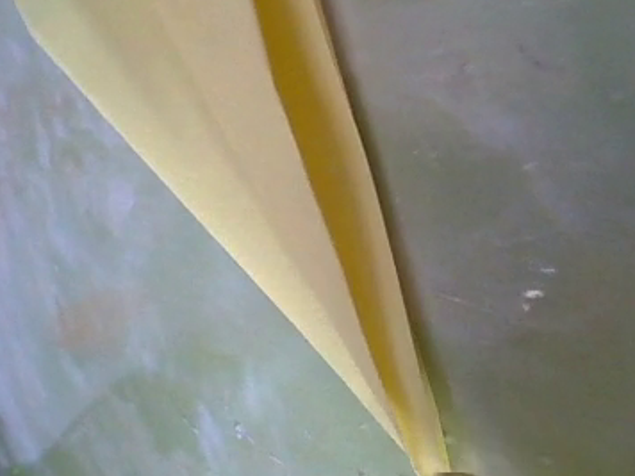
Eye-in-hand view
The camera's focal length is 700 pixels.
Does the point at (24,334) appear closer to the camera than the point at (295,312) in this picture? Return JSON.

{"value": false}

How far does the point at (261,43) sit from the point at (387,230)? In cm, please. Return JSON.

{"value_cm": 3.4}

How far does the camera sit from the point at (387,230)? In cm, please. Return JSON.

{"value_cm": 9.8}

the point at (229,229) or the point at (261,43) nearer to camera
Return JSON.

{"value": "point at (261,43)"}

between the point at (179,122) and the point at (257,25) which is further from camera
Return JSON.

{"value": "point at (179,122)"}

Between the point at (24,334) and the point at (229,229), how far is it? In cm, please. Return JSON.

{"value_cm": 16.0}

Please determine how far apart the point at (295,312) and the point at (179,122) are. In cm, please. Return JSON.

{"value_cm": 4.1}

